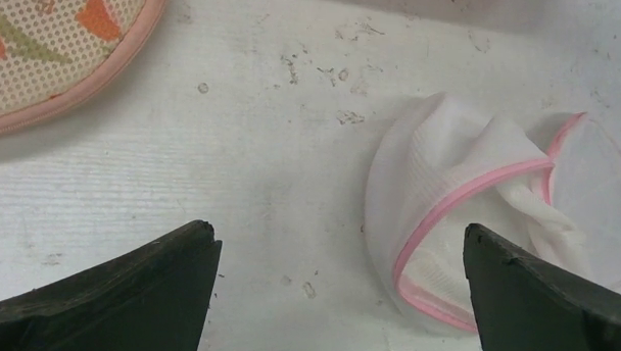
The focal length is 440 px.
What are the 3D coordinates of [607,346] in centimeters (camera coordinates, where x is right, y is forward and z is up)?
(4.2, 5.9, -2.5)

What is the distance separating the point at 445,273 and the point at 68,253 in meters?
0.204

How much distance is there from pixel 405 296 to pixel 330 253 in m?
0.073

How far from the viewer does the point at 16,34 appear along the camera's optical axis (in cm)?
21.5

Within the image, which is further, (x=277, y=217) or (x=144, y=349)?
(x=277, y=217)

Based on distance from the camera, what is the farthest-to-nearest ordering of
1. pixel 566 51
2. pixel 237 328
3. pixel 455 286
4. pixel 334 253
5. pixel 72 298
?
1. pixel 566 51
2. pixel 334 253
3. pixel 237 328
4. pixel 455 286
5. pixel 72 298

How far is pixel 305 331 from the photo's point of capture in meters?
0.279

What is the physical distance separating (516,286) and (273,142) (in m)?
0.217

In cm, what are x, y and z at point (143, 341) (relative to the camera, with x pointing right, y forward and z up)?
(-3.7, 10.1, -3.7)

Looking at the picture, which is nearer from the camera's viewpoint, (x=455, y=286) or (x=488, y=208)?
(x=455, y=286)

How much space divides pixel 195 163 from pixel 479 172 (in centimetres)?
16.7

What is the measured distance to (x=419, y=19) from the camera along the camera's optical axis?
0.355m

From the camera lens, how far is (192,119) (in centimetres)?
28.0

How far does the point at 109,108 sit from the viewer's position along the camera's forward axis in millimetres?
266

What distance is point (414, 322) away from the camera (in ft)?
0.998

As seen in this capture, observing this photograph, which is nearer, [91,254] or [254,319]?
[91,254]

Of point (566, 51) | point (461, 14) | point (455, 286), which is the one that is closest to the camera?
point (455, 286)

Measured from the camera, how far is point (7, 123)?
0.705 feet

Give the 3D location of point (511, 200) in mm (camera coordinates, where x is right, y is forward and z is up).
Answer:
(132, 278, -16)

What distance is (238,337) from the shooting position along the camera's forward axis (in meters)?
0.265

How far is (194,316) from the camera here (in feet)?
0.428

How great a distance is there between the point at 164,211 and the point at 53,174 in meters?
0.060
